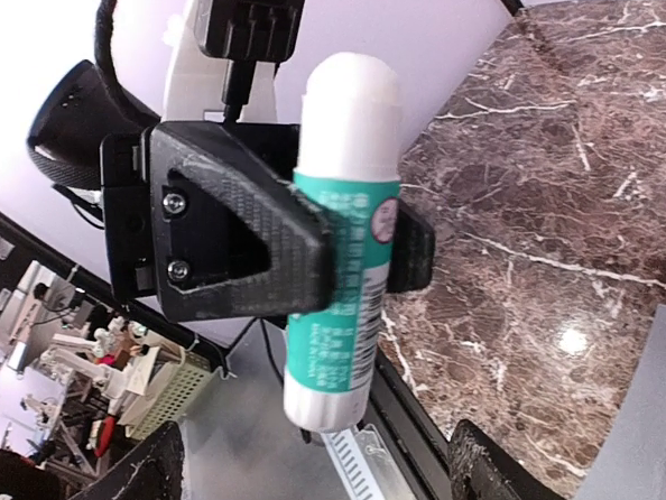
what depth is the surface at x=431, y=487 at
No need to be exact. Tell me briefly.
315 millimetres.

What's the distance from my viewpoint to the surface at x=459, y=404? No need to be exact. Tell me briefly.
Maybe 345 millimetres.

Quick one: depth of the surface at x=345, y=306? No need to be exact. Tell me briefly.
81 millimetres, roughly.

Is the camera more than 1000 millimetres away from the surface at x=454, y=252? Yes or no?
No

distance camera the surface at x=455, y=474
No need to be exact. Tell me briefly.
Its depth is about 87 millimetres.

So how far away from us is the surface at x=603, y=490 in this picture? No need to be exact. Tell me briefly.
Looks like 199 millimetres.

